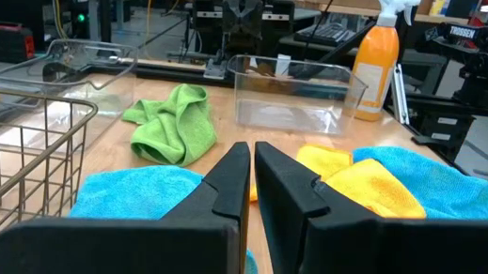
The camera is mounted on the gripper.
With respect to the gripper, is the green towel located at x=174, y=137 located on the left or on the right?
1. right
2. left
2.
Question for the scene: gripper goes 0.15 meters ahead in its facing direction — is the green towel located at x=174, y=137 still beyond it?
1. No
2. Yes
2.
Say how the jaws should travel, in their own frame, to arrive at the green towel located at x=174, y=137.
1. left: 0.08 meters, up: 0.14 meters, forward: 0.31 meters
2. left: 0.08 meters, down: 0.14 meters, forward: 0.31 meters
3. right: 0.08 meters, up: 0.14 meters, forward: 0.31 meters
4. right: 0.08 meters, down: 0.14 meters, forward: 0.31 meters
2.
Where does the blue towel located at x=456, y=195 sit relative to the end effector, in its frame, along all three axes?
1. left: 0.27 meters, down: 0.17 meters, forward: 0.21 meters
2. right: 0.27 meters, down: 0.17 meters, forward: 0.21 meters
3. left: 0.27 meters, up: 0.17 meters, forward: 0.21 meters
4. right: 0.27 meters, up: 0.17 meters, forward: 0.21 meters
2.
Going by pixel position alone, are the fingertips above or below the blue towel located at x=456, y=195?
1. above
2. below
1.
